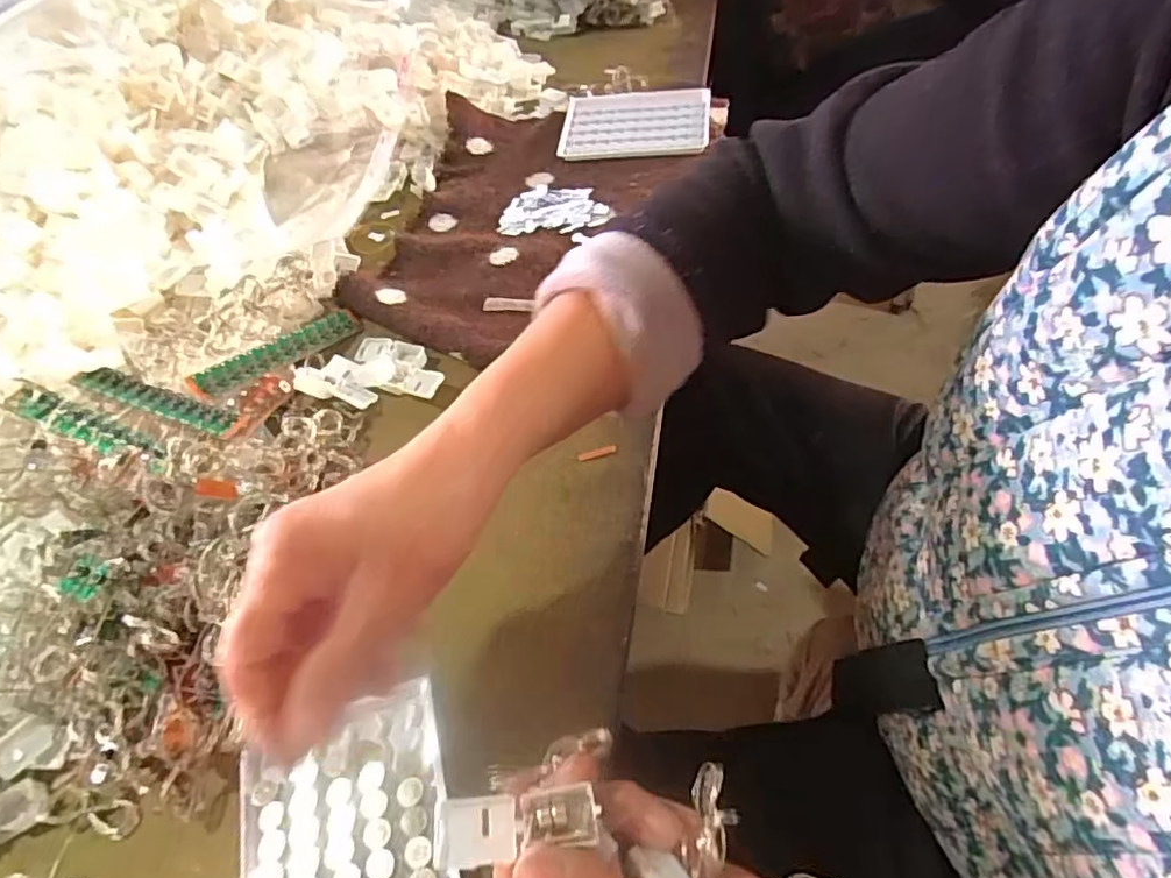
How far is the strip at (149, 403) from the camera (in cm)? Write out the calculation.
Opposite edges: (83, 374), (232, 427)
True size: about 9.7 cm
Size in the image = sqrt((232 - 83)^2 + (427 - 374)^2) = 158 px
Focal length: about 670 px
Distance = focal length * true size / size in the image = 670 * 9.7 / 158 = 41.1 cm
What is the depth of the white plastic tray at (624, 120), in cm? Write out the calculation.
Opposite edges: (561, 130), (710, 120)
True size: about 13.7 cm
Size in the image = sqrt((710 - 561)^2 + (130 - 120)^2) = 149 px
Distance = focal length * true size / size in the image = 670 * 13.7 / 149 = 61.6 cm
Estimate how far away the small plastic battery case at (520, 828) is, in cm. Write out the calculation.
Opposite edges: (437, 838), (601, 816)
True size: about 5.6 cm
Size in the image = sqrt((601 - 437)^2 + (838 - 816)^2) = 165 px
Distance = focal length * true size / size in the image = 670 * 5.6 / 165 = 22.7 cm
